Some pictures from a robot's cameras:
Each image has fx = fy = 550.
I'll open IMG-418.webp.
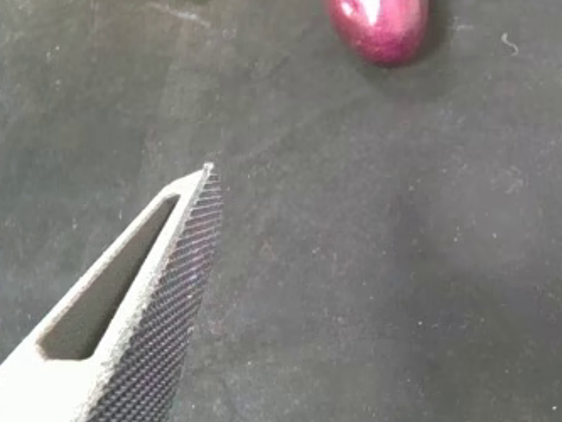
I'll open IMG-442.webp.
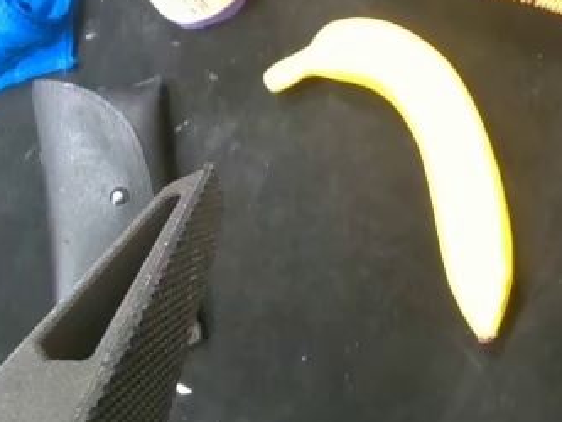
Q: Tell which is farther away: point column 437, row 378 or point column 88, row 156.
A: Point column 88, row 156.
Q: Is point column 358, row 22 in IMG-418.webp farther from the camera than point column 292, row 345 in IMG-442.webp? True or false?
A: False.
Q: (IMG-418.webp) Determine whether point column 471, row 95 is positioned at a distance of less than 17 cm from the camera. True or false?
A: False.
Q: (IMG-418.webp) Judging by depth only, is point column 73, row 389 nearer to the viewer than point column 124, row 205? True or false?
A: True.
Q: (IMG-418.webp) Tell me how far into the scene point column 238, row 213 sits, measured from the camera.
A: 22.0 cm.
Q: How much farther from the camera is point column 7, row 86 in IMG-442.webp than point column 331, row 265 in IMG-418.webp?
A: 20.2 cm.
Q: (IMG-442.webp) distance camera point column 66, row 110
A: 33.4 cm.
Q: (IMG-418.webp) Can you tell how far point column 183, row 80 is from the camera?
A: 25.1 cm.
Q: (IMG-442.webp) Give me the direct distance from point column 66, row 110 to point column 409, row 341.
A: 22.9 cm.
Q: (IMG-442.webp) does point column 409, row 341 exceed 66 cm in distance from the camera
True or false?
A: False.
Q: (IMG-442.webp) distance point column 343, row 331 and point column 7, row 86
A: 28.7 cm.
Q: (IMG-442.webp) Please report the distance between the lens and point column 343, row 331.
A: 27.9 cm.
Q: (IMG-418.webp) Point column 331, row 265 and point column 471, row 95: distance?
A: 9.5 cm.
